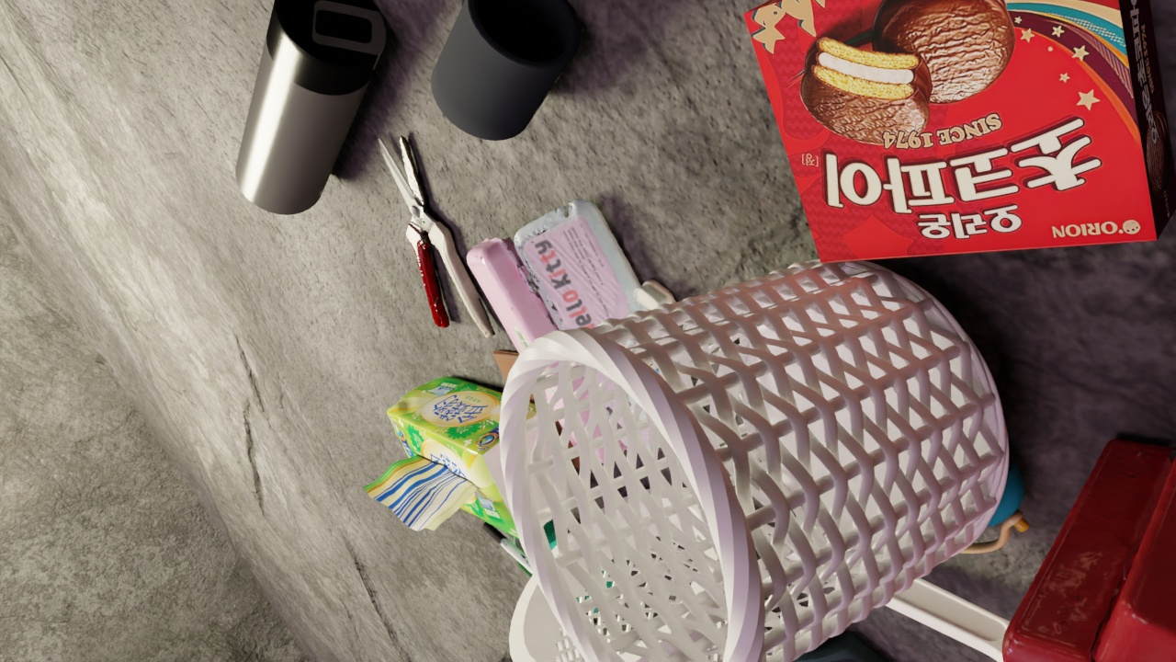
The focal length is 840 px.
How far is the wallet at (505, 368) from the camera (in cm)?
77.8
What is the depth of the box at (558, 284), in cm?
64.9
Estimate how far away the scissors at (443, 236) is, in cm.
76.3
